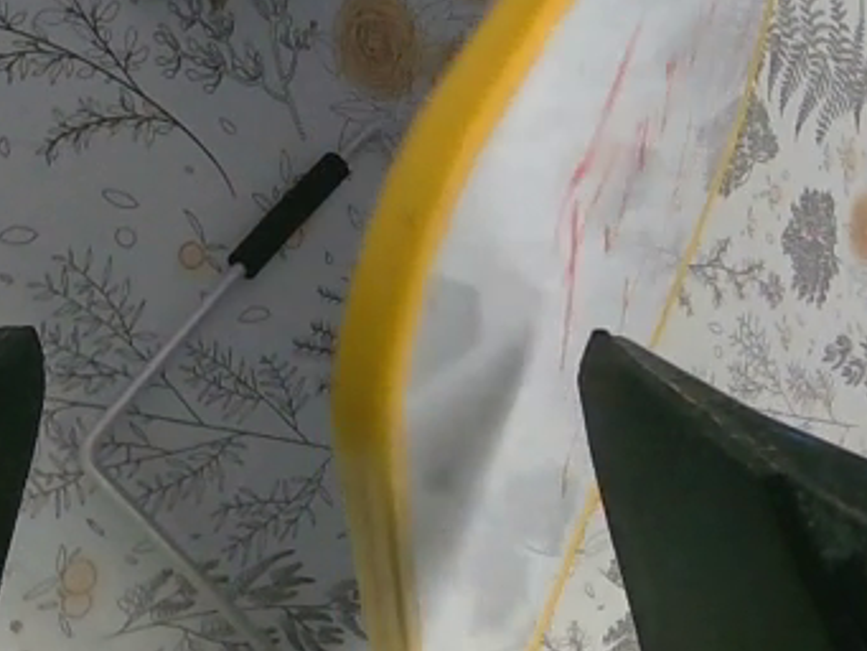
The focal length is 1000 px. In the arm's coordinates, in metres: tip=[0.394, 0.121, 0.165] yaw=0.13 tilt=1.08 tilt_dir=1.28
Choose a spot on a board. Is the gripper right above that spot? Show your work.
Board: pixel (552, 184)
Going straight down, the gripper lands at: (311, 353)
Error right in the picture ≈ 0.008 m
Error up in the picture ≈ 0.023 m
Picture right, in the arm's axes = (cos(yaw), sin(yaw)) = (cos(0.13), sin(0.13)) = (0.992, 0.130)
Picture up, in the arm's axes = (-sin(yaw), cos(yaw)) = (-0.130, 0.992)
Move = error right · picture right + error up · picture up = 0.008 · (0.992, 0.130) + 0.023 · (-0.130, 0.992) = (0.005, 0.024) m
New position = tip + move = (0.394, 0.121) + (0.005, 0.024) = (0.399, 0.145) m
Distance to move = √(0.005² + 0.024²) = 0.025 m
Lined up (within 0.02 m)? 0.025 ≥ 0.02, so no
